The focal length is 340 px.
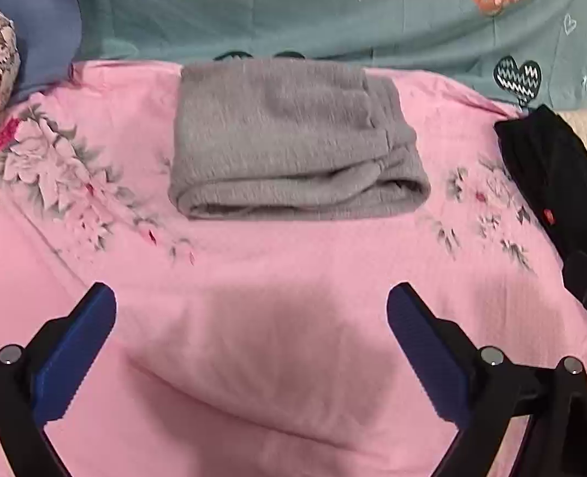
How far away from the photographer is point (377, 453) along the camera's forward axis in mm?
181

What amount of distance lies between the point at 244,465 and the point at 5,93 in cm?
50.8

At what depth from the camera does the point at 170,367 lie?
8.02 inches

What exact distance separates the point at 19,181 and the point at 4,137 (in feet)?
0.35

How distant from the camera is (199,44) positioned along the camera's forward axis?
0.44 meters

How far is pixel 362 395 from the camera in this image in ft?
0.69

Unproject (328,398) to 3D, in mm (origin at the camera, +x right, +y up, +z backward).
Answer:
(26, -107, -206)

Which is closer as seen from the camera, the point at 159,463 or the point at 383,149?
the point at 159,463

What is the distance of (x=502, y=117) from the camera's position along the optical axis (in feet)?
1.67

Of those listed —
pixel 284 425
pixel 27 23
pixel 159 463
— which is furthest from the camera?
pixel 27 23

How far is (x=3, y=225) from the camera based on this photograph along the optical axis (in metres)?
0.24

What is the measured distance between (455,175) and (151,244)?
0.37m

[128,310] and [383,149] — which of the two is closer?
[128,310]

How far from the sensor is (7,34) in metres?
0.26

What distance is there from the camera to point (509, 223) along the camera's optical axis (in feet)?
1.19

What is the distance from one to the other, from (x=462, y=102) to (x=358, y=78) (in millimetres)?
294

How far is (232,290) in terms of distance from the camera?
0.26 metres

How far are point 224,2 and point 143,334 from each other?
0.45 m

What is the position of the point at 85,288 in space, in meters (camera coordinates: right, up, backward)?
(-0.163, -0.046, -0.228)

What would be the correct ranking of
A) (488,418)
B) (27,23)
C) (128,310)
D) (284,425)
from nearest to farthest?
(488,418) < (284,425) < (128,310) < (27,23)

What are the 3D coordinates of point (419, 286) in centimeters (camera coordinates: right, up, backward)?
(11.4, -4.6, -28.6)

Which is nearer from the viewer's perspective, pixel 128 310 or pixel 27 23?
pixel 128 310

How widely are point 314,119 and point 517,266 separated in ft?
0.93
